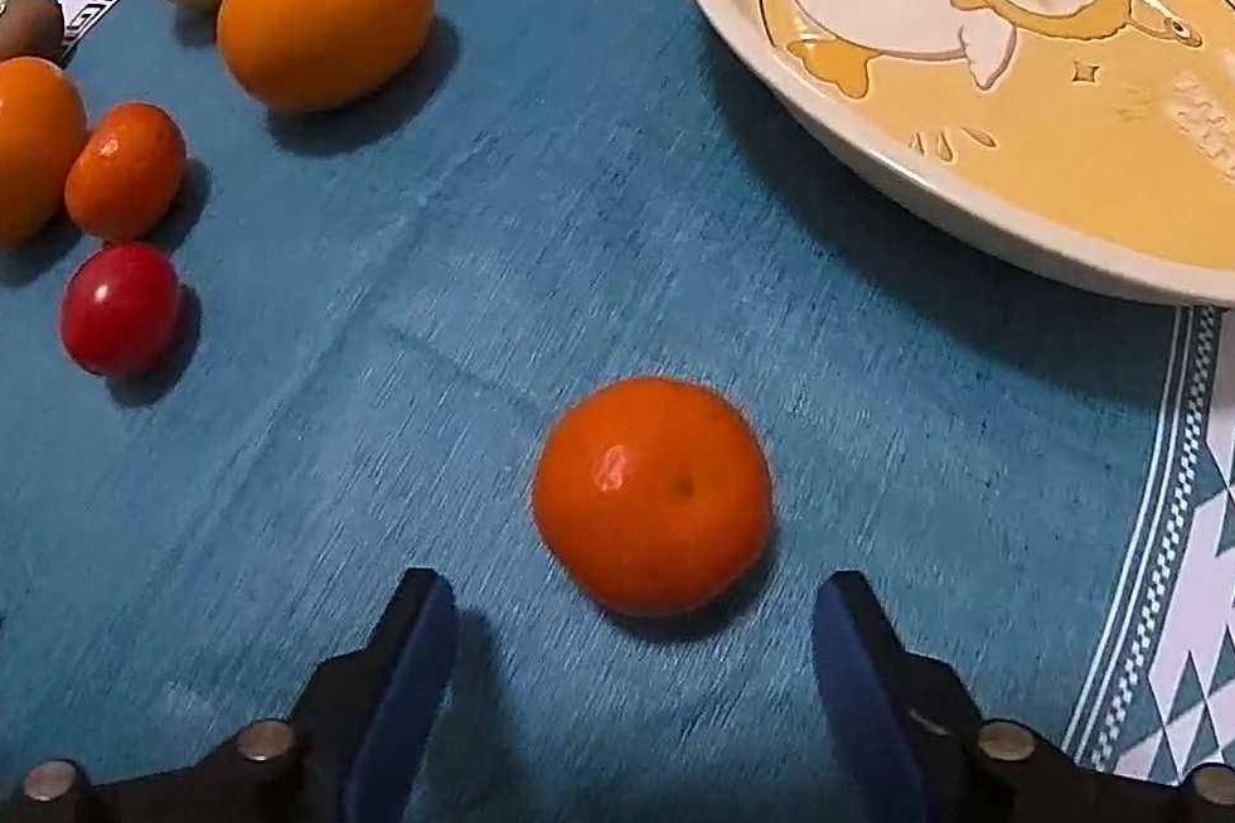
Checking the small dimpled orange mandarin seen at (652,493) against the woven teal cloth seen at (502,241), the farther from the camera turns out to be the woven teal cloth.
